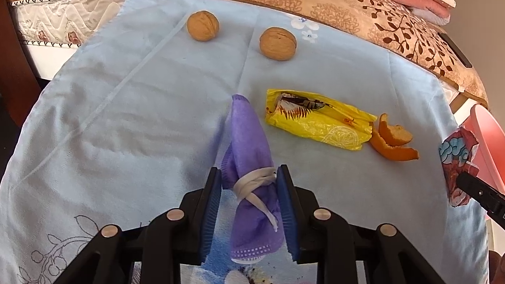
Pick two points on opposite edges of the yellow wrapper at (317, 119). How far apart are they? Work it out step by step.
True size ≈ 3.5 cm
Opposite edges: (312, 139), (324, 96)
Size in the image = √((324 - 312)² + (139 - 96)²) = 45 px
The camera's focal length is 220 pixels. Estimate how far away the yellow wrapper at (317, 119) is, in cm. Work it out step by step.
Distance from the camera = focal length · true size / size in the image = 220 · 3.5 / 45 = 17.1 cm
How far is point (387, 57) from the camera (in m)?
0.286
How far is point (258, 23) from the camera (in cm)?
26.6
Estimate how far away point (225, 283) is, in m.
0.101
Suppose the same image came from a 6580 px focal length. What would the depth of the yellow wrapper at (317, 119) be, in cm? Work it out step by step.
Distance from the camera = focal length · true size / size in the image = 6580 · 3.5 / 45 = 511.8 cm
